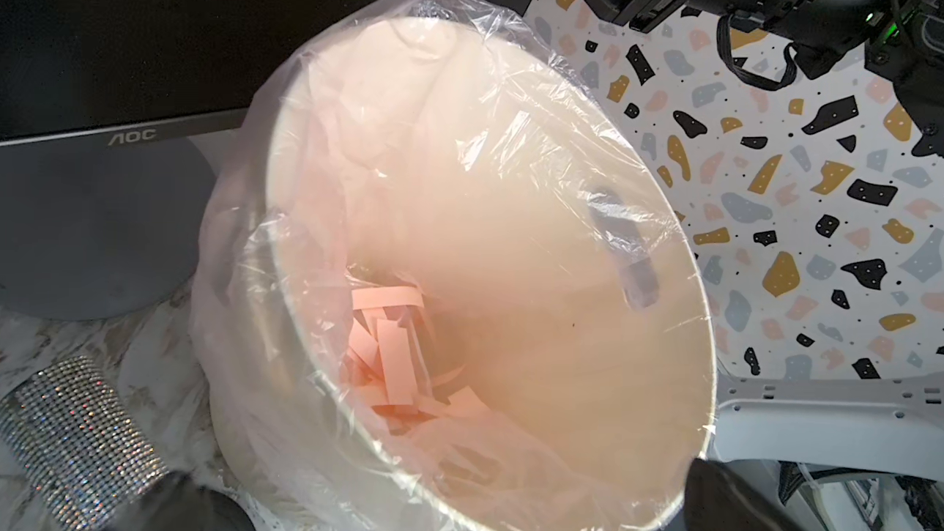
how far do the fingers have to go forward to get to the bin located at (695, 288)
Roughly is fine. About 19cm along the axis.
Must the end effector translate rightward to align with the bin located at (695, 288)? yes
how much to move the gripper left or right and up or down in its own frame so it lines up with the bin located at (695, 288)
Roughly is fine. Move 15cm right and 9cm down.
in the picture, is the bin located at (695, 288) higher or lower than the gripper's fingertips In the picture, the bin located at (695, 288) appears higher than the gripper's fingertips.
